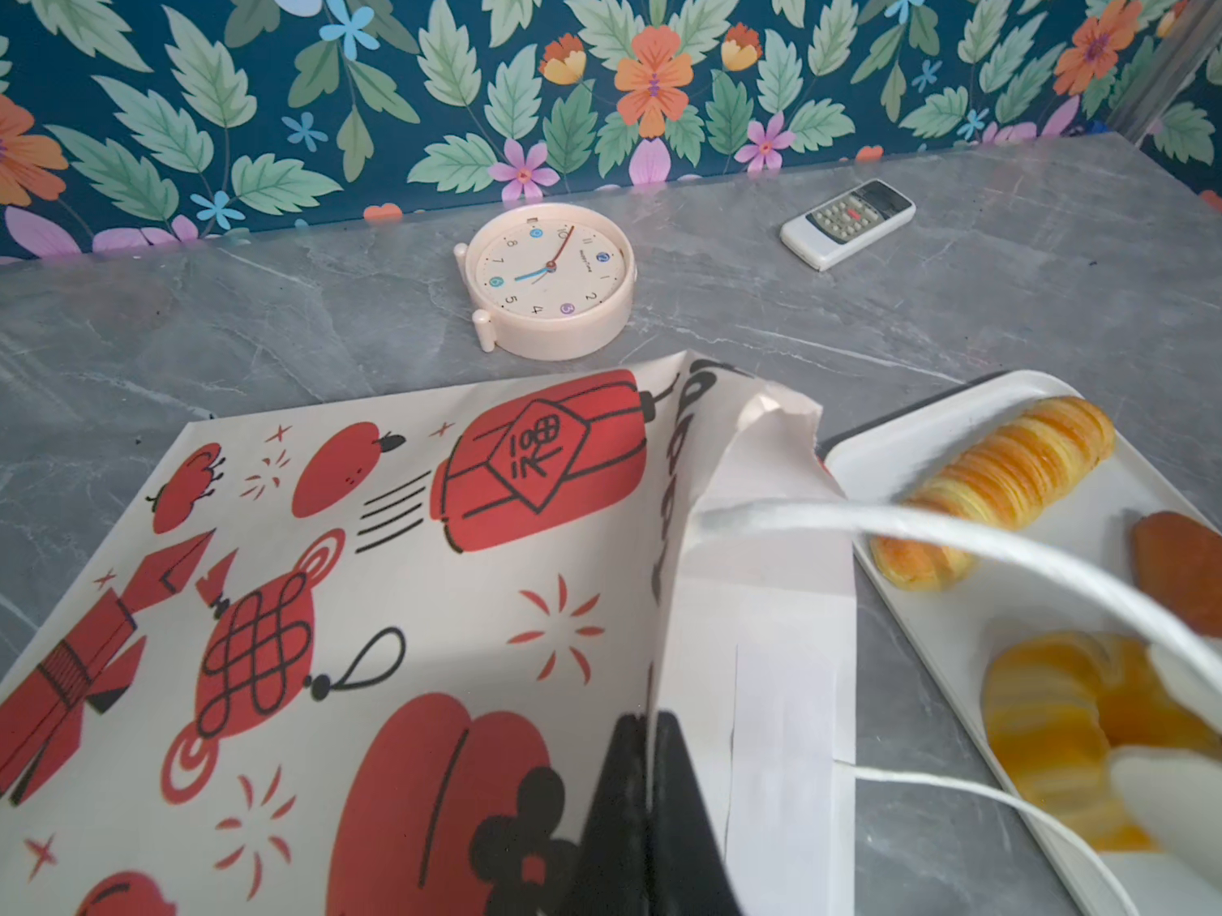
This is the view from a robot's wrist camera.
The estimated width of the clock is 0.122 meters.
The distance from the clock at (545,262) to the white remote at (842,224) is 0.262 meters.
